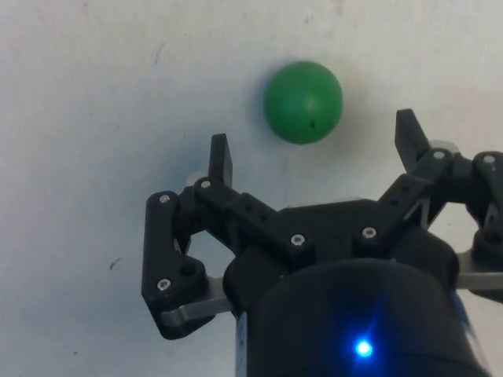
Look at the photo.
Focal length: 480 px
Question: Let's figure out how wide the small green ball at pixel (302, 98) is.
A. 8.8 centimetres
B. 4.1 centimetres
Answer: B

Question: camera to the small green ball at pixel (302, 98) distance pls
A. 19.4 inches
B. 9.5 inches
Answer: B

